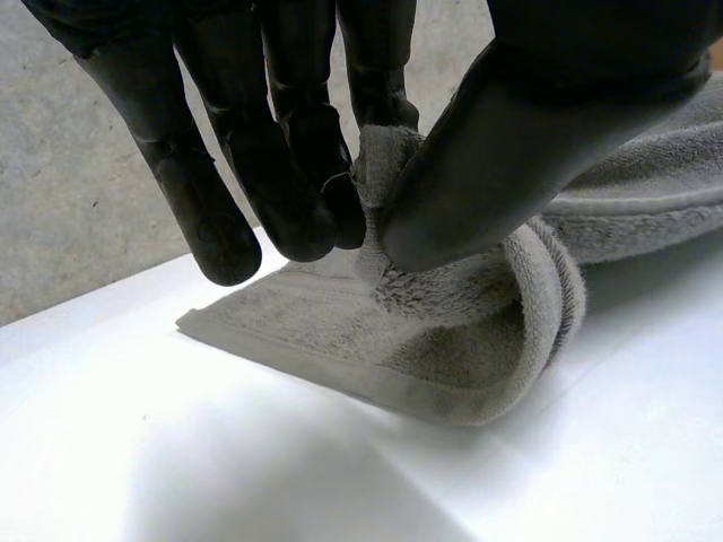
Query: Distance of point (x=97, y=296) from camera < 340 millimeters? (Y/N)
Result: N
Query: Along the viewing direction, how far away is point (x=89, y=278) (millimetres)?
Result: about 560 millimeters
Query: Looking at this photo, would you say point (x=149, y=326) is nearer to the camera than point (x=90, y=88)? (Y/N)
Result: Y
Query: How much distance separates the camera from point (x=355, y=523) (millimetres)?
Result: about 166 millimeters
Query: What's the z-distance of point (x=150, y=176) from the camera (millimetres)?
Result: about 576 millimeters
